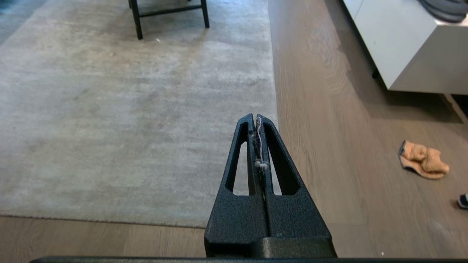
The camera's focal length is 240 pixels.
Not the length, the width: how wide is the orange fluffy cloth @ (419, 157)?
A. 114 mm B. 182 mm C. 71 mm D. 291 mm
A.
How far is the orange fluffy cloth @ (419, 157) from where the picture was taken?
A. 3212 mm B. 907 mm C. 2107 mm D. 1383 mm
B.
